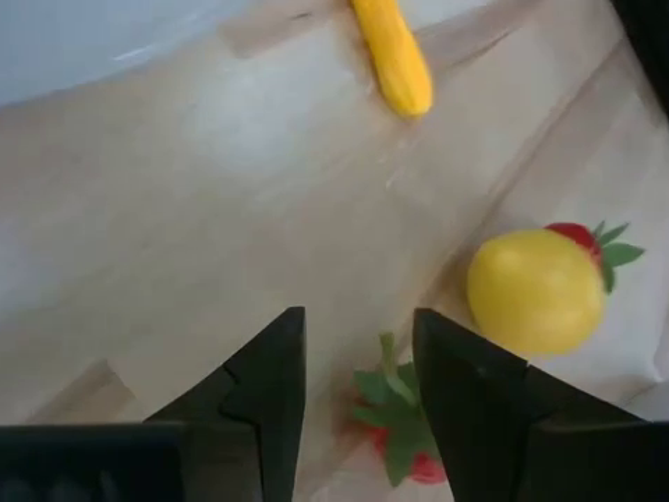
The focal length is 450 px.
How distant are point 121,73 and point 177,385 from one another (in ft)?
0.26

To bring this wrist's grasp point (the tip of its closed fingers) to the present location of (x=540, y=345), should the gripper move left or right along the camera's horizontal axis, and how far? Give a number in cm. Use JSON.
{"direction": "right", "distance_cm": 6.1}

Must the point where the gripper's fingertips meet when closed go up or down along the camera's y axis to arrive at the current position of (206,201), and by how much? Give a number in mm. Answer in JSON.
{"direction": "up", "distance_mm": 31}

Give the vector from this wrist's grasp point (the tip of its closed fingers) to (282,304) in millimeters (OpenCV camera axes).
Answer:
(-24, -3, 19)

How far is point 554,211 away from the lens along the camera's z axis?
228 millimetres

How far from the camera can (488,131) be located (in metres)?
0.21

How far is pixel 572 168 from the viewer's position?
0.816 feet

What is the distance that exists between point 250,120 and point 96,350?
0.246 feet

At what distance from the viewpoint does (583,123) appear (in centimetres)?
26.8

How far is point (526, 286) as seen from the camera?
0.482 ft

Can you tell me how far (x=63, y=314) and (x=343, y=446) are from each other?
0.08m

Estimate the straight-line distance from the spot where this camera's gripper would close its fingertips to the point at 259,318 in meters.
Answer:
0.03

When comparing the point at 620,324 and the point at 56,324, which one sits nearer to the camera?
the point at 56,324

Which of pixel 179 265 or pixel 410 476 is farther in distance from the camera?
pixel 410 476

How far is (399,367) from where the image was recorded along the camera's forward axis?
145 millimetres

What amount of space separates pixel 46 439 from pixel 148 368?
7.5 cm

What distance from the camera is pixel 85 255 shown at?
101 mm

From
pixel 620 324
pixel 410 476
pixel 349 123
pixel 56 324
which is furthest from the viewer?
pixel 620 324

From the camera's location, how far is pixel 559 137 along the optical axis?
0.810 ft

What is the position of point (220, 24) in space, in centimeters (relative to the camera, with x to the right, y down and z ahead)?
(-3.4, -6.7, 13.4)

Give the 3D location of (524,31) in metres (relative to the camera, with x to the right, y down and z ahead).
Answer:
(0.104, -0.120, 0.248)

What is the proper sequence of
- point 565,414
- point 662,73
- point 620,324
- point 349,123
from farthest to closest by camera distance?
point 662,73, point 620,324, point 349,123, point 565,414

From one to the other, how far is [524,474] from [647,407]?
0.20 metres

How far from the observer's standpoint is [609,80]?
0.31 meters

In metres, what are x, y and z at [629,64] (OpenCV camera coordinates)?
(0.217, -0.137, 0.335)

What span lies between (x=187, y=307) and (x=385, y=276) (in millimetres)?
67
